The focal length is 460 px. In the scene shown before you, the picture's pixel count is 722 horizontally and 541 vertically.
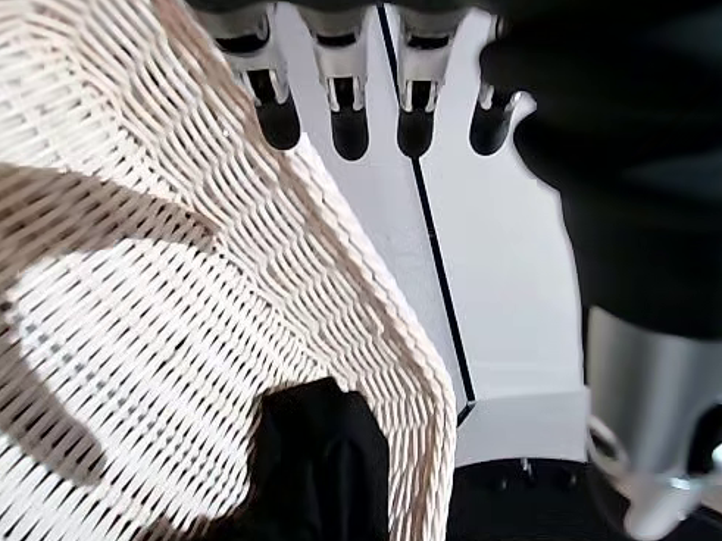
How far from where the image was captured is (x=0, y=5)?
0.558 ft

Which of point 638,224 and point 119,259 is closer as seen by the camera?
point 638,224

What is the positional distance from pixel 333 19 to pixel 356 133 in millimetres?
68

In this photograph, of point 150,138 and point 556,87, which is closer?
point 556,87

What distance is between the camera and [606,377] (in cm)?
7.6

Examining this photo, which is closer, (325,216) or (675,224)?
(675,224)

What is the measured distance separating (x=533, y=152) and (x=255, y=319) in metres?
0.22

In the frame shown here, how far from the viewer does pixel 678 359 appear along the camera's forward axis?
6.6 cm

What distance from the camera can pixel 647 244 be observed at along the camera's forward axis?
2.39 inches

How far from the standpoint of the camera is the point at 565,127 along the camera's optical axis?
60 mm

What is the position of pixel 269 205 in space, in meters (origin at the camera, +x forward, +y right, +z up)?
(0.240, -0.048, 0.034)

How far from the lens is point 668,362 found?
0.07 meters

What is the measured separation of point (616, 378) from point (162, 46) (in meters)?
0.21

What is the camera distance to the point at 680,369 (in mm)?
67

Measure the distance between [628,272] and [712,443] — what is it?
32 mm

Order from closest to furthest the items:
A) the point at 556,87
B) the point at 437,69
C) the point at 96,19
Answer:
the point at 556,87 < the point at 437,69 < the point at 96,19

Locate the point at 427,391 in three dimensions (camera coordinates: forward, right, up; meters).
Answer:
(0.295, 0.042, -0.078)

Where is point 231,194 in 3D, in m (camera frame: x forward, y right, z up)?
(0.235, -0.066, 0.039)

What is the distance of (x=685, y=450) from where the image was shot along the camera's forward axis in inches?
2.89

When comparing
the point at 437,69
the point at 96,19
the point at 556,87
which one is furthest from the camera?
the point at 96,19

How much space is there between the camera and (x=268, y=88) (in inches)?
5.16

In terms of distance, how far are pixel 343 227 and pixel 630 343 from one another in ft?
0.61
